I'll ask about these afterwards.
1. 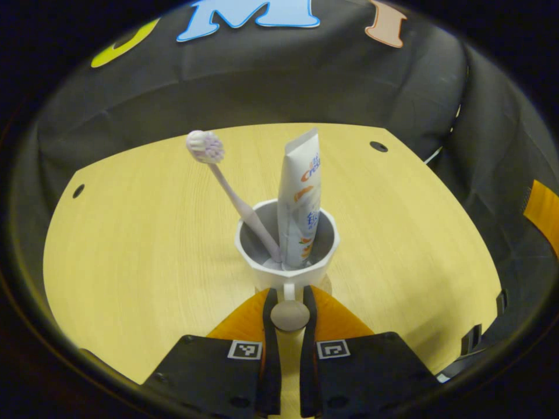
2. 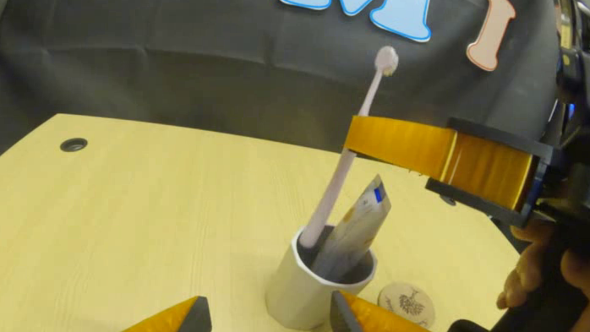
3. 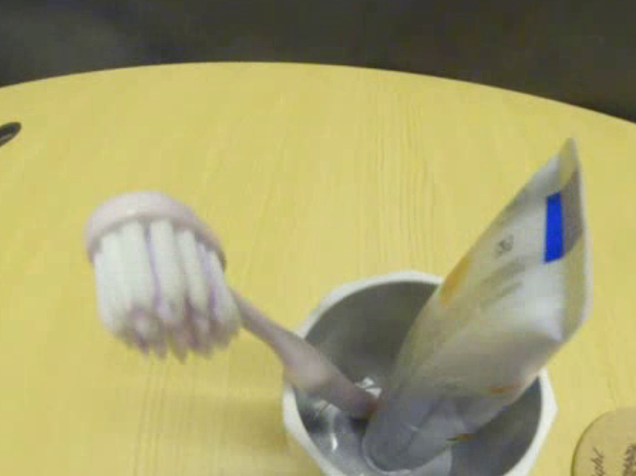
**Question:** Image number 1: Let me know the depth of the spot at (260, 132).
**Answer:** It's roughly 18.4 in from the lens.

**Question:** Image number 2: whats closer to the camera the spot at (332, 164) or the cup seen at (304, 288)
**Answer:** Going with the cup seen at (304, 288).

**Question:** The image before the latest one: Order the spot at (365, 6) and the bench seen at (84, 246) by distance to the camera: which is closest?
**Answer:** The bench seen at (84, 246) is the nearer one.

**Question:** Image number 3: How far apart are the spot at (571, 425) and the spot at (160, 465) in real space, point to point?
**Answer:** Roughly 9.4 in in a straight line.

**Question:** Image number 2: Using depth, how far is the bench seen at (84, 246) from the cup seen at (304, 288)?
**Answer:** About 10.9 in.

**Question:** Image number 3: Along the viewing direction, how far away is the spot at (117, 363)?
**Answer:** Maybe 9.8 in.

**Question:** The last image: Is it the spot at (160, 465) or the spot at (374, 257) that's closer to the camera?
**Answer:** The spot at (160, 465), it seems.

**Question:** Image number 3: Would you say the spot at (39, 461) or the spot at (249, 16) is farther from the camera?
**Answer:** The spot at (249, 16), by depth.

